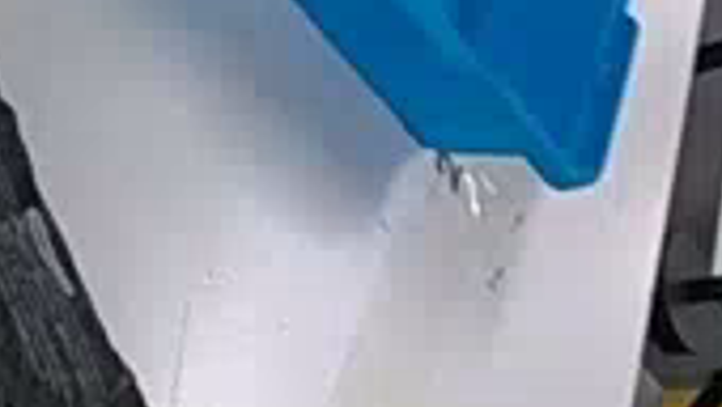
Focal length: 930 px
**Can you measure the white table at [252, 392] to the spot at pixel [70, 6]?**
A string stretched from the white table at [252, 392] to the spot at pixel [70, 6] would measure 13.9 centimetres.

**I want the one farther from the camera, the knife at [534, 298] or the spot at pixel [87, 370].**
I can't see the knife here.

